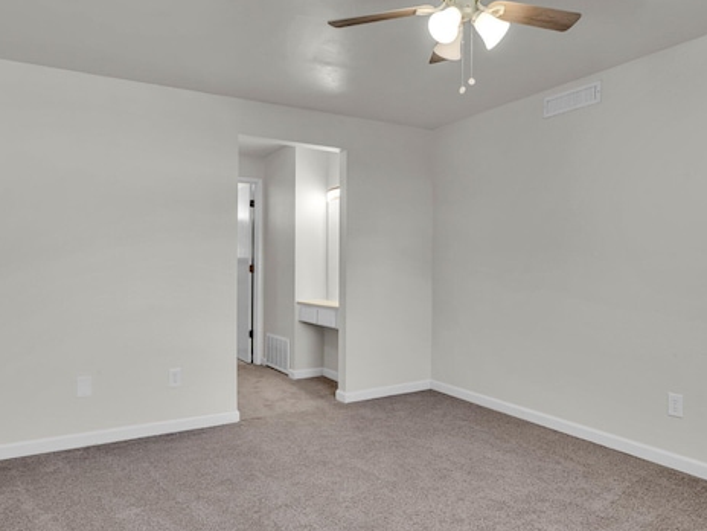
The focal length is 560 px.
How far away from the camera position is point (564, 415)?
145 inches

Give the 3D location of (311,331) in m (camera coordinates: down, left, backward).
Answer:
(0.66, 0.41, -5.65)

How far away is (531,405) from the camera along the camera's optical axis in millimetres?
3960

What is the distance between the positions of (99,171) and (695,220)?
3.58m

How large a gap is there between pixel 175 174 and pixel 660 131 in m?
3.10

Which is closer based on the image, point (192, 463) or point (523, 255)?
point (192, 463)

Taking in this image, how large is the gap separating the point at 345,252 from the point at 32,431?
7.89 ft

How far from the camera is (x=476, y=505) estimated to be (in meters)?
2.65

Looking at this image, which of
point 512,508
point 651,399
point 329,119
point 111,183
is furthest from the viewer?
point 329,119

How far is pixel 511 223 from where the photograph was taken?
13.6 ft

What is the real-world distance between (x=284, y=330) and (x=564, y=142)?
3.38 metres

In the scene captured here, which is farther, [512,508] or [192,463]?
[192,463]

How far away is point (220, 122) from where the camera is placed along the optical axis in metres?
4.10

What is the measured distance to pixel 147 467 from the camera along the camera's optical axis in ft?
10.7

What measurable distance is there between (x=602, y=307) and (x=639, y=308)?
257 millimetres

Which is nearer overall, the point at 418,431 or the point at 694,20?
the point at 694,20

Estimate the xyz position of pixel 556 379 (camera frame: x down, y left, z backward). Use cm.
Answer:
(78, -140, -375)

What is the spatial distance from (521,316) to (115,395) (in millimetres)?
2824

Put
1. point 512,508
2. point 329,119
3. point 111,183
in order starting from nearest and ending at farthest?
point 512,508 → point 111,183 → point 329,119

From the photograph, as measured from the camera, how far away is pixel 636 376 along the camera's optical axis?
3.22 metres

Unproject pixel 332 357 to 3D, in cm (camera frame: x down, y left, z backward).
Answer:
(90, 19, -555)

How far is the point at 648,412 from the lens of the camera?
3.15m

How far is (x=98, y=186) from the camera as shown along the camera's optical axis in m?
3.71
